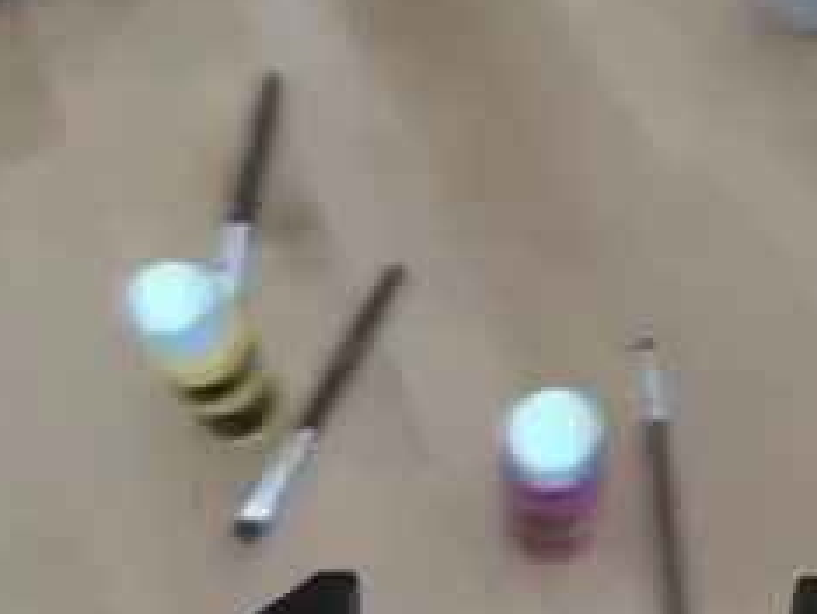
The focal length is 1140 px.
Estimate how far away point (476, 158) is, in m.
0.498
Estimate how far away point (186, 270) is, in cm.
37.2
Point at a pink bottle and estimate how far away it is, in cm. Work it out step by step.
Location: (549, 437)
Endpoints: (508, 472), (602, 472)
Apparent size = 602 - 508 = 94 px
True size ≈ 2.9 cm
Depth = focal length · true size / apparent size = 1140 · 2.9 / 94 = 35.2 cm
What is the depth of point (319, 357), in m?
0.468
